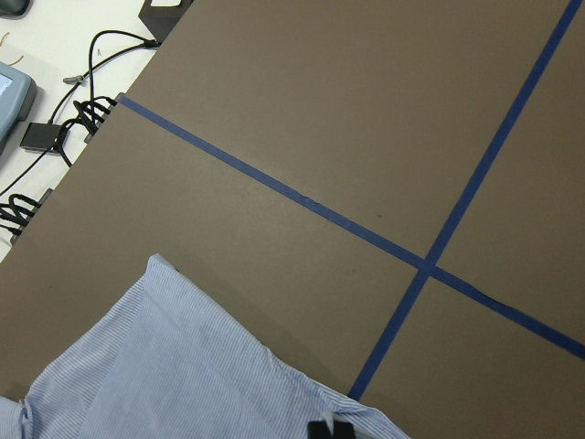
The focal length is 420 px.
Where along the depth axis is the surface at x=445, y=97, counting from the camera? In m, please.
0.405 m
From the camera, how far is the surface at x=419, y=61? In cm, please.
42.5 cm
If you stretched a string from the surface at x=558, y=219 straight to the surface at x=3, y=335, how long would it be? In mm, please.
547 mm
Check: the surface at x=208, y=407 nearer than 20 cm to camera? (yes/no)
no
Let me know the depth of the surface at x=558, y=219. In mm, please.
344 mm
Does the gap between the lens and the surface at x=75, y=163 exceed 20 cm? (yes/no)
yes
